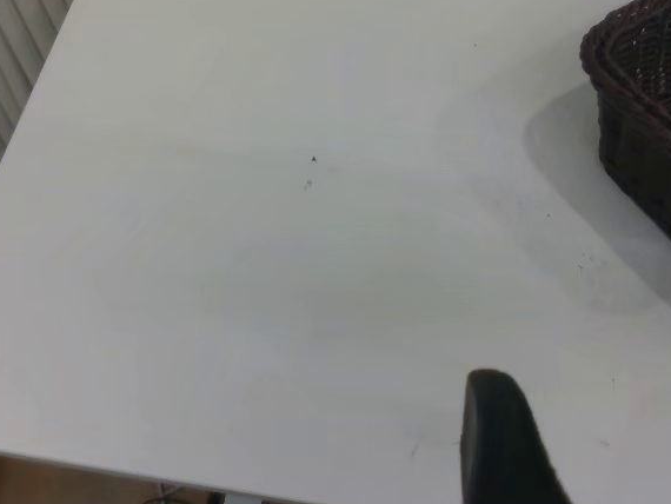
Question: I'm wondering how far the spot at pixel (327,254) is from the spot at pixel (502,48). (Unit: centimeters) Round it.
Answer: 23cm

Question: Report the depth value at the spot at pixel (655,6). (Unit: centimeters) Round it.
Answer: 48cm

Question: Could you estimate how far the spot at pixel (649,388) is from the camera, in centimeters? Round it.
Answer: 44cm

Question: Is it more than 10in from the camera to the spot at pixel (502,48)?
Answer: yes

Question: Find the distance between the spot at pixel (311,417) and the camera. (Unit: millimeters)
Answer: 428mm

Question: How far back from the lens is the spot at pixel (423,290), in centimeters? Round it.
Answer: 47cm

